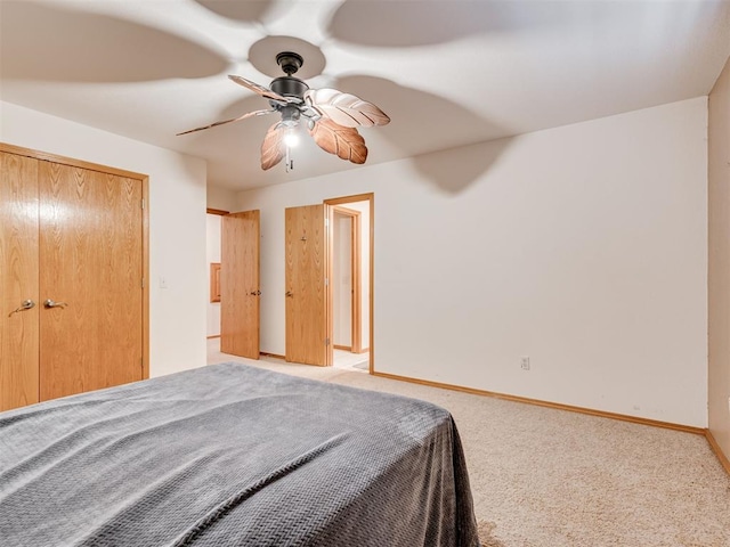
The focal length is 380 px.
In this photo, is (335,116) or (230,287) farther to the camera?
(230,287)

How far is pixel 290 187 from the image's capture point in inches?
199

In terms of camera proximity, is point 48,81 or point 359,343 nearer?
point 48,81

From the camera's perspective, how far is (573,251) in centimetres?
316

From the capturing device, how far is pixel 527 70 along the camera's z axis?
2324 mm

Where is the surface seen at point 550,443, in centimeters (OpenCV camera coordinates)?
(125, 115, 255)

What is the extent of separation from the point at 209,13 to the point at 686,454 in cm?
371

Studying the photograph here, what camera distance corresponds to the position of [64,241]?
10.1 feet

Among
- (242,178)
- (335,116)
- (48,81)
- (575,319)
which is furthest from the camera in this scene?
(242,178)

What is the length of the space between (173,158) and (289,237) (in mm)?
1642

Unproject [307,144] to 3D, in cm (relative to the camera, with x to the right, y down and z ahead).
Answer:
(-55, -124, 364)

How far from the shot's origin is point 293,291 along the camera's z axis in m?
4.97

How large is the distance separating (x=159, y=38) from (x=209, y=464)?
2.14 m

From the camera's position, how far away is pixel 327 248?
15.5 feet

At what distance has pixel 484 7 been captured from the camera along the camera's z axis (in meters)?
1.79

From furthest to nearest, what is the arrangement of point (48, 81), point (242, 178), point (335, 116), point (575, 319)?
point (242, 178), point (575, 319), point (48, 81), point (335, 116)

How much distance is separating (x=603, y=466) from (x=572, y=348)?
1.10m

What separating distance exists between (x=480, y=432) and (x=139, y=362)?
3.04 m

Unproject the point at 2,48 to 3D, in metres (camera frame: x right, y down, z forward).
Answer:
(-2.03, -1.26, 2.13)

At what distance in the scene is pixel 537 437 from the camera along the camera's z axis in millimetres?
2660

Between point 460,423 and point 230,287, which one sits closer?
point 460,423

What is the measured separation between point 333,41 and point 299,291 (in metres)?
3.30

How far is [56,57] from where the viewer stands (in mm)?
2211
